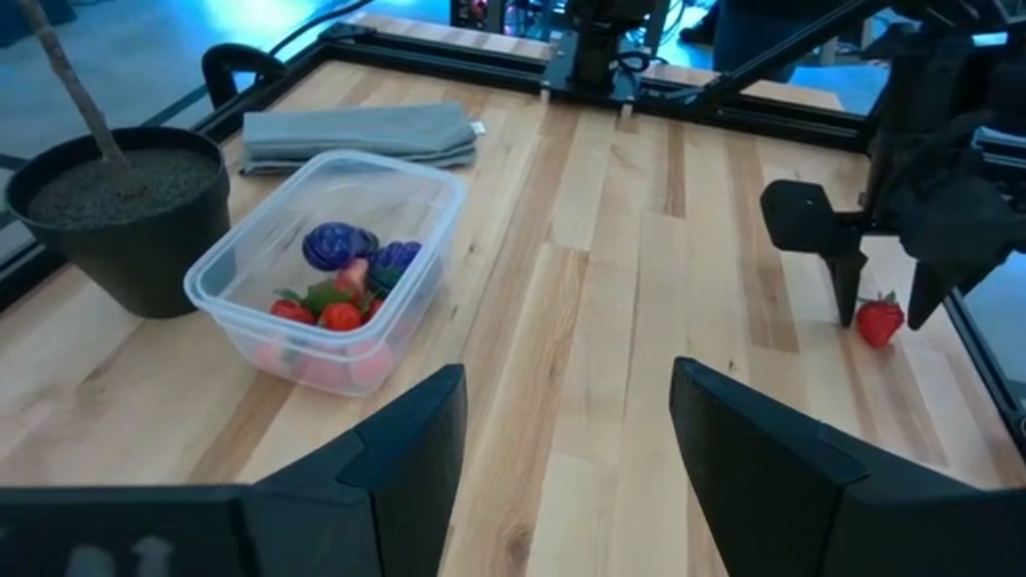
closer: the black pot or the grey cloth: black pot
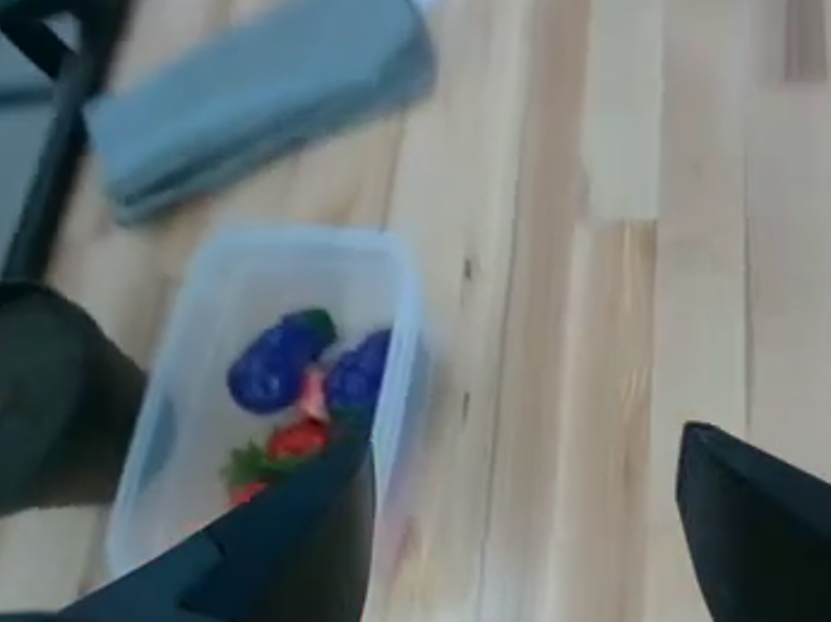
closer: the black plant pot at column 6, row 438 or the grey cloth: black plant pot
